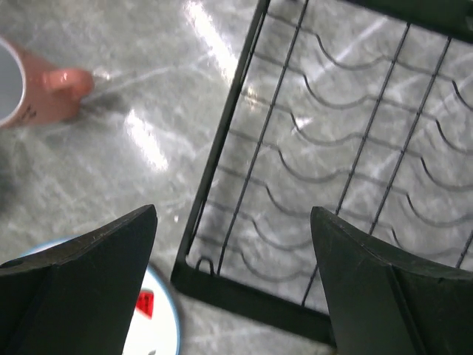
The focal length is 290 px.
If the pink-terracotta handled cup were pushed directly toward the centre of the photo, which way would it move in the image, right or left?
Right.
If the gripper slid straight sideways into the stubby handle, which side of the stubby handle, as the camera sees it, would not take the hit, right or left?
Left.
